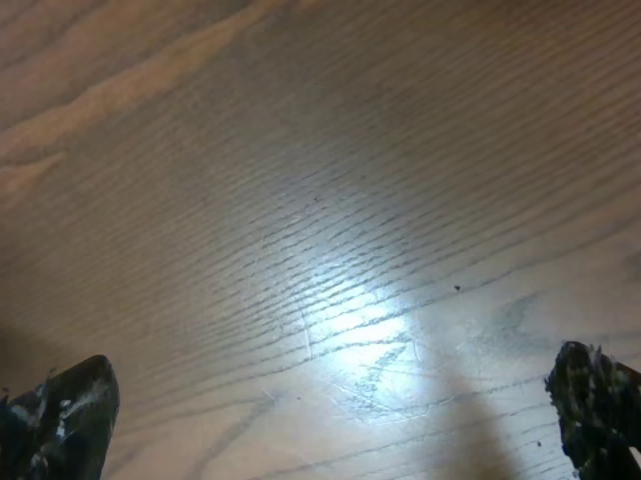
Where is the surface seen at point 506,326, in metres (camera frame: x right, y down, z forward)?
(0.104, 0.048, 0.241)

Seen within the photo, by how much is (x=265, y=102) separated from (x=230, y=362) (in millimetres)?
154

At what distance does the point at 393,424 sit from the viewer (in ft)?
0.890

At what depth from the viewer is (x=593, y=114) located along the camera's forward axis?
0.656ft

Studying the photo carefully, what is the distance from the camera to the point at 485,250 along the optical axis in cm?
22.7

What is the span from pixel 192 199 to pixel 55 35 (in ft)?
0.330

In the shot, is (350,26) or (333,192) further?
(333,192)

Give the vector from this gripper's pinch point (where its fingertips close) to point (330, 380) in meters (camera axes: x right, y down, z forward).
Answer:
(0.006, 0.051, 0.168)

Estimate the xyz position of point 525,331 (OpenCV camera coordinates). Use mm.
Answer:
(115, 51, 241)

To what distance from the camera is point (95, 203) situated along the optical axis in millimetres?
235

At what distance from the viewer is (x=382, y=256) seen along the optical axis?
0.233 metres

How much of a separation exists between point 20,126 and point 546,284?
11.40 inches

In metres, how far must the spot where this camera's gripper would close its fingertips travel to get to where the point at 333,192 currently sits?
0.141

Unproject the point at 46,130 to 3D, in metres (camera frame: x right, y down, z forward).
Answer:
(-0.142, -0.057, 0.223)

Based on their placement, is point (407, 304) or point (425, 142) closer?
point (425, 142)

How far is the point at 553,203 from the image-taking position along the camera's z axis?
216mm

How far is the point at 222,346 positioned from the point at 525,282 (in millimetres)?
176

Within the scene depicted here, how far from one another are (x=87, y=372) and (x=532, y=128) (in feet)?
0.673

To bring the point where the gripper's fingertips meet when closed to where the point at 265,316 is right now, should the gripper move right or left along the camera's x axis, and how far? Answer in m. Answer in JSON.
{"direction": "left", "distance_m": 0.032}

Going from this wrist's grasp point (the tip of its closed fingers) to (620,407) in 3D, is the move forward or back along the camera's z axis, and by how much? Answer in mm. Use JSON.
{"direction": "back", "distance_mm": 21}

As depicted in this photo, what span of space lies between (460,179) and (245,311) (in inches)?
5.45

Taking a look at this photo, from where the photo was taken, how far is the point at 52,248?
24.6 centimetres

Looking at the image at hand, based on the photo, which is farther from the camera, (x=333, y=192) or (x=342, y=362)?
(x=342, y=362)

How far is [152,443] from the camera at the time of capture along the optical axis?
0.291 metres

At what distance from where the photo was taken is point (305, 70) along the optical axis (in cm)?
20.4
